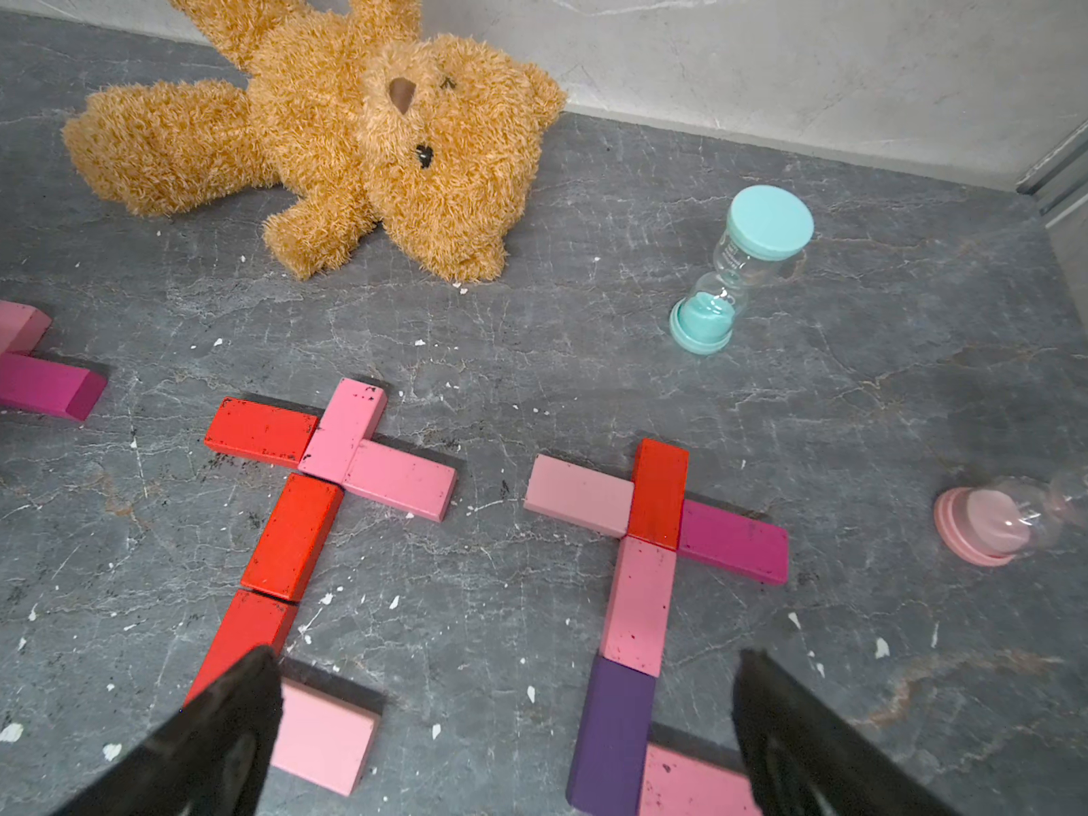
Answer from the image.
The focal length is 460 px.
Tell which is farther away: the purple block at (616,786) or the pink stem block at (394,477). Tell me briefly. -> The pink stem block, by depth.
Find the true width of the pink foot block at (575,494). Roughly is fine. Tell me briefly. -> About 30 millimeters across.
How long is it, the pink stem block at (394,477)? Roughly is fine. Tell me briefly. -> Roughly 60 millimeters.
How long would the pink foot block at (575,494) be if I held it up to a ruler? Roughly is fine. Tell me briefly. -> Around 60 millimeters, longest side.
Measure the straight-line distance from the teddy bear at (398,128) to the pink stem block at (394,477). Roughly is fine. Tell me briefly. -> approx 191 millimeters
